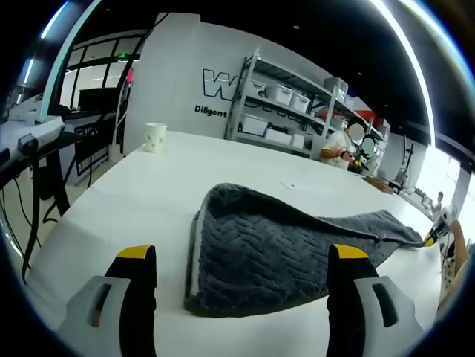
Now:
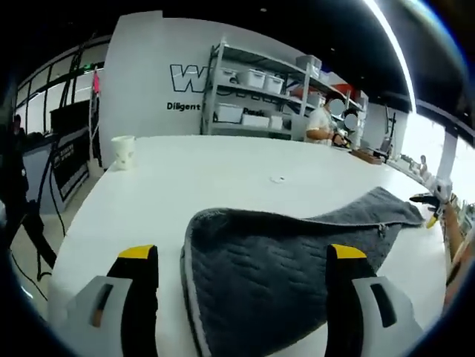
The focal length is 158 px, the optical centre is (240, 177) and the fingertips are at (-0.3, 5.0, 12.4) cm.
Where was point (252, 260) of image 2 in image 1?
[254, 232]
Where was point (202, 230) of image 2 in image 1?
[219, 199]
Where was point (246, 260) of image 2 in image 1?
[249, 231]
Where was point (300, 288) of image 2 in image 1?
[290, 262]
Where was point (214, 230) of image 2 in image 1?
[228, 200]
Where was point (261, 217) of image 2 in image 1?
[269, 199]
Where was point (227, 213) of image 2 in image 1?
[241, 190]
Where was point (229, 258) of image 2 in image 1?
[236, 227]
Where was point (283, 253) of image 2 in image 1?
[280, 233]
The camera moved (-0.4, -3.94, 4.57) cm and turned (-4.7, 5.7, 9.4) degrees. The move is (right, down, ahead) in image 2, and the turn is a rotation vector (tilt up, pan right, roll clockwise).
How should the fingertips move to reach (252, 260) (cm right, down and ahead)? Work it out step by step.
Match in image 1: (254, 232)
Lens distortion: too large to triangulate
Estimated depth ≈ 16.4 cm
Right of the camera ≈ 1.4 cm
Down from the camera ≈ 9.6 cm
From the fingertips = (right, down, depth) − fingertips = (1.4, 9.6, 16.4) − (-0.3, 5.0, 12.4) = (1.7, 4.6, 4.0) cm
Between the fingers? no
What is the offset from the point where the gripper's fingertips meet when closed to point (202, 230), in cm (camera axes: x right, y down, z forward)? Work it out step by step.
Match in image 1: (219, 199)
Lens distortion: too large to triangulate
Estimated depth ≈ 16.8 cm
Right of the camera ≈ -4.3 cm
Down from the camera ≈ 6.0 cm
From the fingertips = (right, down, depth) − fingertips = (-4.3, 6.0, 16.8) − (-0.3, 5.0, 12.4) = (-4.0, 1.0, 4.4) cm
Between the fingers? no
